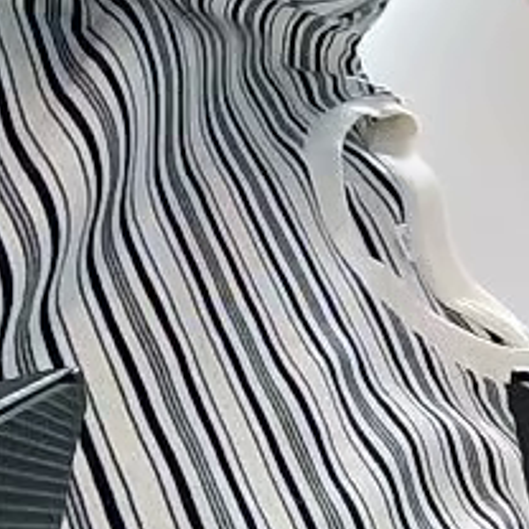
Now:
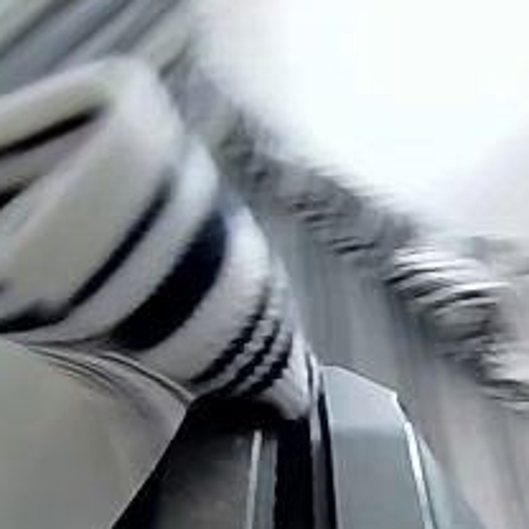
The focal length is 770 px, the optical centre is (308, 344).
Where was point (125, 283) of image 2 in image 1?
moved
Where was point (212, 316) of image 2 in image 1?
moved
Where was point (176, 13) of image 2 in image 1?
moved
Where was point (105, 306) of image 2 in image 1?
moved
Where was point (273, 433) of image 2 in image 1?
on the gripper
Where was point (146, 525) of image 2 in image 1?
on the gripper
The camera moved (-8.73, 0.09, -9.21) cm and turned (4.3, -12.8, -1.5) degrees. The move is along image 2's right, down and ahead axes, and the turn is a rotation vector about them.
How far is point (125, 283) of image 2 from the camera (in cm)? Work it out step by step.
In image 1: it moved, so can't triangulate
Depth by eye ≈ 6.3 cm
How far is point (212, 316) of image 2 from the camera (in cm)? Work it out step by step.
In image 1: it moved, so can't triangulate
Depth by eye ≈ 6.8 cm
